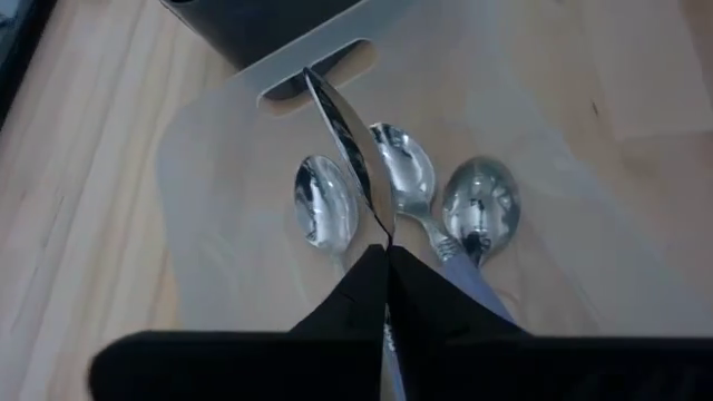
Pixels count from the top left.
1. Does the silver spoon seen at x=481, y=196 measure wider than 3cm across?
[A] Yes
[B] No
A
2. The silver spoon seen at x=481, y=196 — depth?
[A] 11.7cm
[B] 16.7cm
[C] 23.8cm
B
